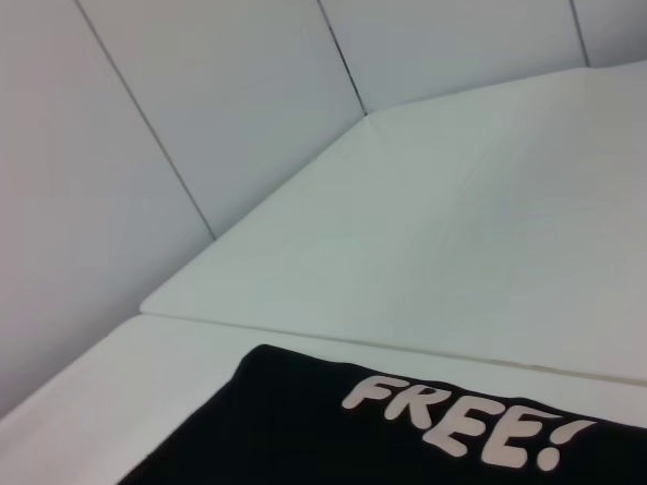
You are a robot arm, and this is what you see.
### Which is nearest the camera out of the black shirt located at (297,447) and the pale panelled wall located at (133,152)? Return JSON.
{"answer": "black shirt"}

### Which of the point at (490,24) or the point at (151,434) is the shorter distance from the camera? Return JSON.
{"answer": "point at (151,434)"}

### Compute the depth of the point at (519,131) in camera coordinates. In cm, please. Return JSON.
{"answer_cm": 85.1}

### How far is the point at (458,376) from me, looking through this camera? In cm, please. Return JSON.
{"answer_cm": 49.5}

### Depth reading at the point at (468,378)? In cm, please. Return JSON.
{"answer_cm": 48.9}

